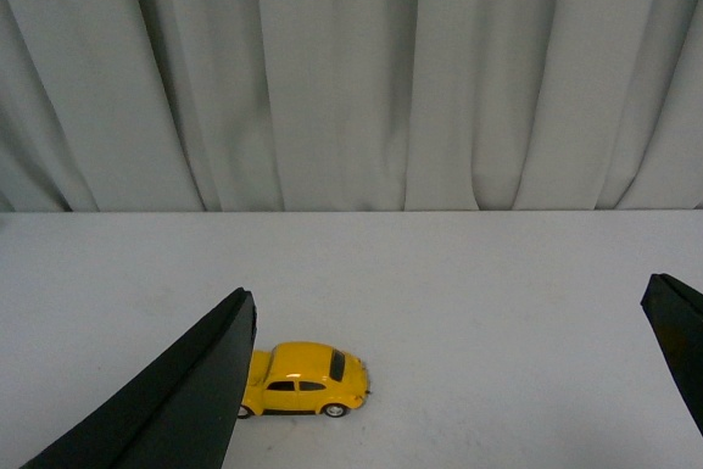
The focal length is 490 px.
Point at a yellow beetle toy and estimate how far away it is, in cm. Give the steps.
Position in the image: (305, 374)
Endpoints: (303, 342), (304, 413)
Size in the image = √((304 - 303)² + (413 - 342)²) = 71 px
True size ≈ 4.9 cm
Depth = focal length × true size / size in the image = 490 × 4.9 / 71 = 33.8 cm
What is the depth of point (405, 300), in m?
0.47
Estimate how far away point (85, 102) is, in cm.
49.1
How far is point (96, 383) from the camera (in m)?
0.39
